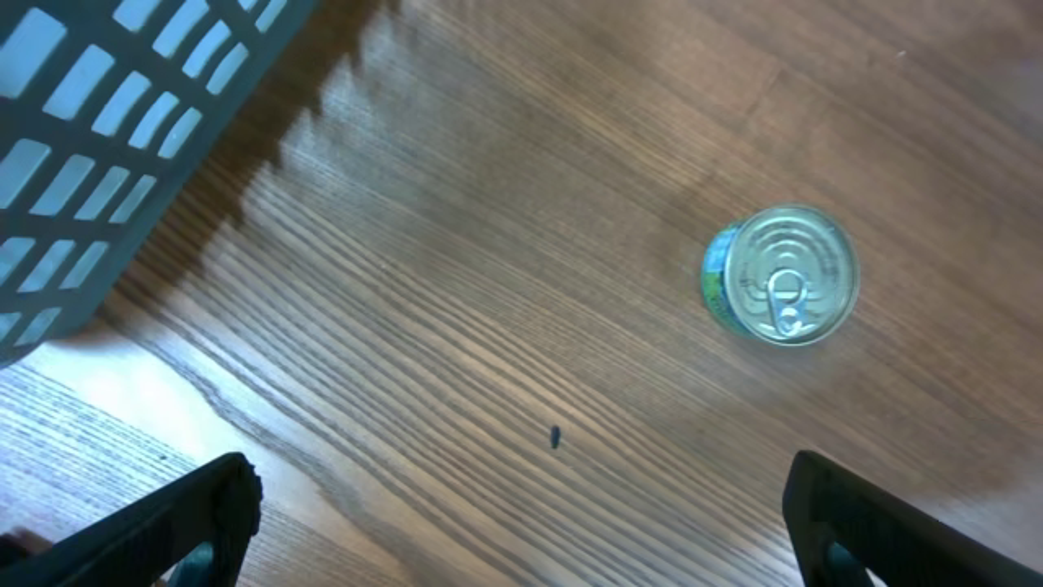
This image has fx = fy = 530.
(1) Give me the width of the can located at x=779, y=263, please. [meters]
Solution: 0.081 m.
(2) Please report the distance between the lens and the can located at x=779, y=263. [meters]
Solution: 0.281 m.
